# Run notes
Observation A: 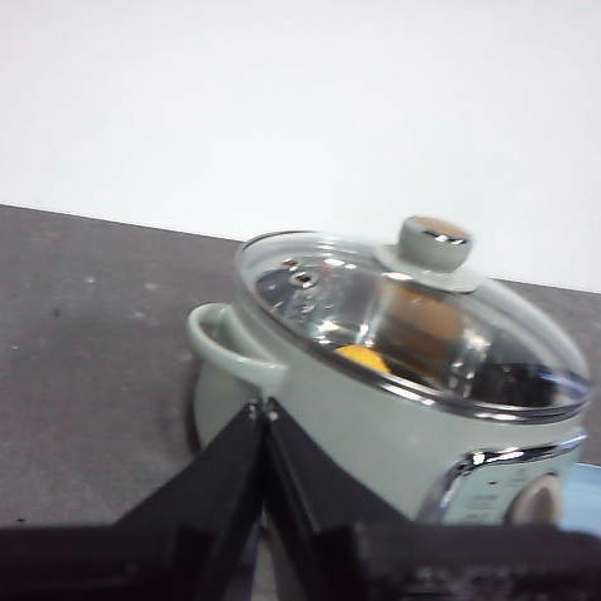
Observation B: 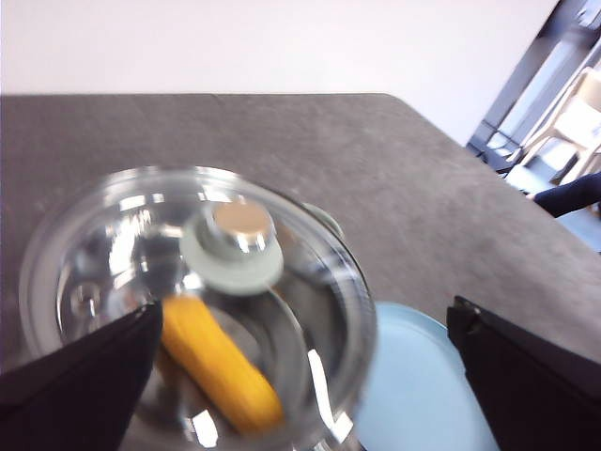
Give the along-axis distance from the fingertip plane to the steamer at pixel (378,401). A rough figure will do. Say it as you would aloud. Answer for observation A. One hundred thirty millimetres.
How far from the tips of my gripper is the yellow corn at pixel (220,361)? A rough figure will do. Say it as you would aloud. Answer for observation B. Two hundred five millimetres.
